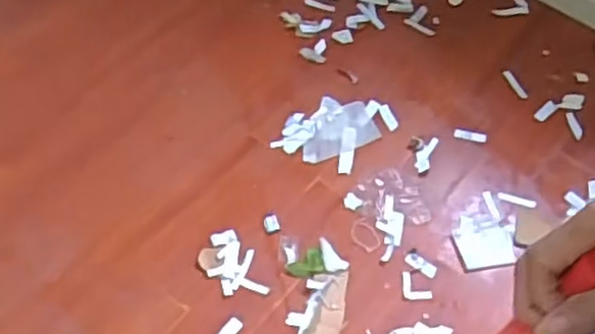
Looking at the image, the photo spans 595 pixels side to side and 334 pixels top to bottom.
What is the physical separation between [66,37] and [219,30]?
0.373 meters

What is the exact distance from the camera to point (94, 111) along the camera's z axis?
1.802 meters

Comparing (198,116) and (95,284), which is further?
(198,116)

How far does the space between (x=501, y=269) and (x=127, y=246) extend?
78.5cm

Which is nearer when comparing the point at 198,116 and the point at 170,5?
the point at 198,116

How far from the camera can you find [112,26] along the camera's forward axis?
1.917m

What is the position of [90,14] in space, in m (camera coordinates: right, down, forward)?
(-0.518, -0.383, 1.936)

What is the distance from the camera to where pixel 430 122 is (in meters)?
1.754

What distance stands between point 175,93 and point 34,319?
60.3 cm

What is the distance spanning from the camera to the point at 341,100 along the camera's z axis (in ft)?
5.838

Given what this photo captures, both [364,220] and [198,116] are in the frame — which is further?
[198,116]

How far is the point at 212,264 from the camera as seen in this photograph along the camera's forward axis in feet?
5.107

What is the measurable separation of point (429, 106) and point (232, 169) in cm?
49.9

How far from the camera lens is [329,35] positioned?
191.6 centimetres

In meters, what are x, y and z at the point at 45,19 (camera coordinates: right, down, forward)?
(-0.614, -0.360, 1.898)

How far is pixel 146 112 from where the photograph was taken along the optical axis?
1782 millimetres

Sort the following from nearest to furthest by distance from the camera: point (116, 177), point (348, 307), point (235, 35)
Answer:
point (348, 307)
point (116, 177)
point (235, 35)

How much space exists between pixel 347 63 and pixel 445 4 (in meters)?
0.350

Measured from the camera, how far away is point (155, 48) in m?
1.876

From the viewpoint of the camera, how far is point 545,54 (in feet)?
6.096

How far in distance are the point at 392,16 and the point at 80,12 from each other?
791 millimetres

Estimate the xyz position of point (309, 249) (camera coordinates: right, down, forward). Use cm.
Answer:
(2.5, 17.5, 155.5)

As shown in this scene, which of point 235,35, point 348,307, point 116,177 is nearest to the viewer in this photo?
point 348,307
